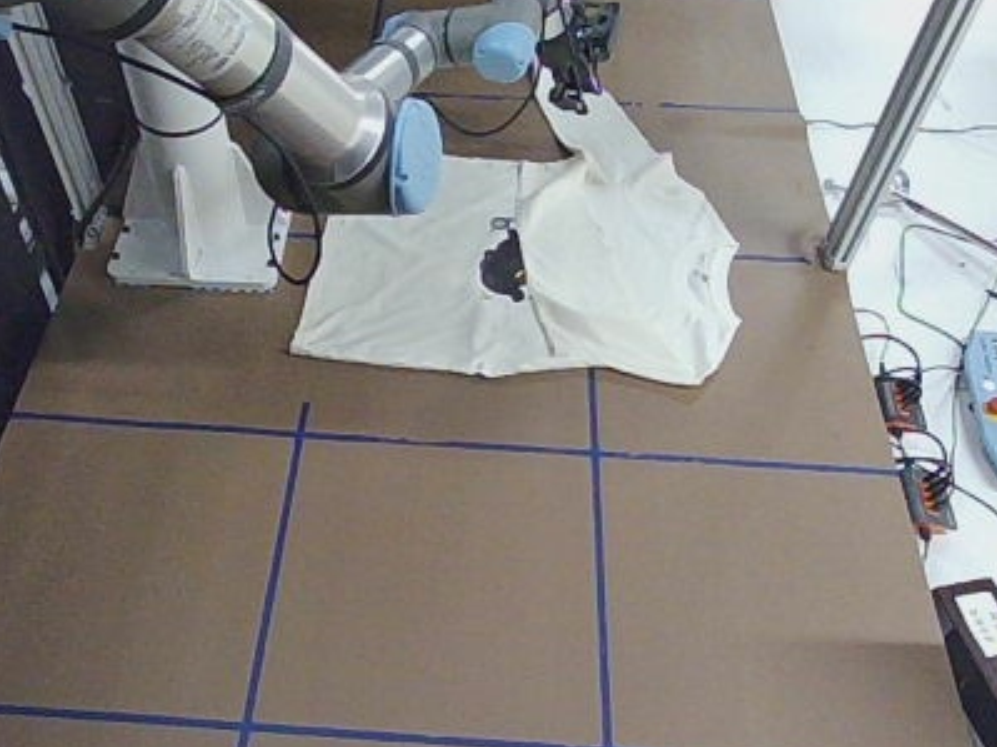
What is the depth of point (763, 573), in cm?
113.6
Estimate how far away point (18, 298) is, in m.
1.363
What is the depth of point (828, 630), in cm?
108.7
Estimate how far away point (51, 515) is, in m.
1.180
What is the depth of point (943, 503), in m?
1.273
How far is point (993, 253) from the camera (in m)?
1.596
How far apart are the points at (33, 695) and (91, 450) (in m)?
0.342
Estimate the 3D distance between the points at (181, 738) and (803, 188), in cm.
130.9
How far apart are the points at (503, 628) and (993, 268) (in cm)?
114.5
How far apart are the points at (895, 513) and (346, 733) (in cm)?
75.0
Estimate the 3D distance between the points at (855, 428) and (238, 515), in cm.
84.0
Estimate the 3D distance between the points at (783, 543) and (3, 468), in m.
1.014
